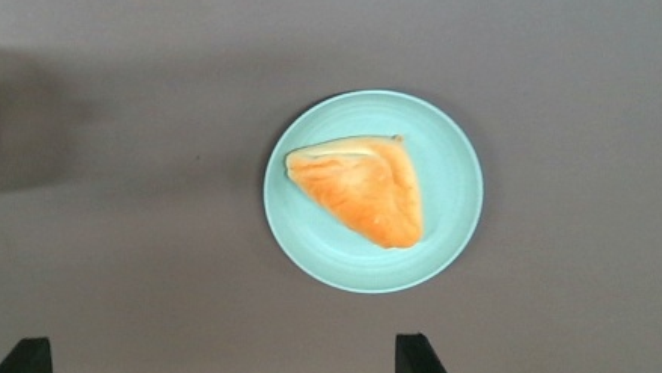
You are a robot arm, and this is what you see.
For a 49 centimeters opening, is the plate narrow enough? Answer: Yes.
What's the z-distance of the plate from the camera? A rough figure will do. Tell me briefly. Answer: 57 centimeters, roughly.
